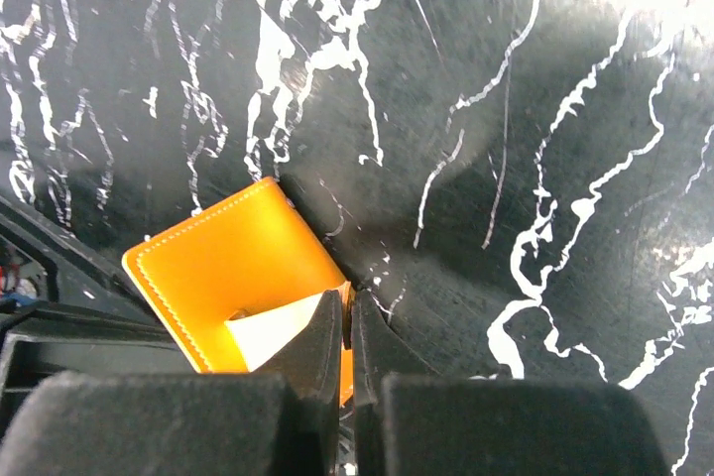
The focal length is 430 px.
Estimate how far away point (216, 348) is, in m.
0.166
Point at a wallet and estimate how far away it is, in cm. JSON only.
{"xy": [237, 263], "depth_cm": 18.1}
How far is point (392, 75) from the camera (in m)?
0.167
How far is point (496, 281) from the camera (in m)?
0.179
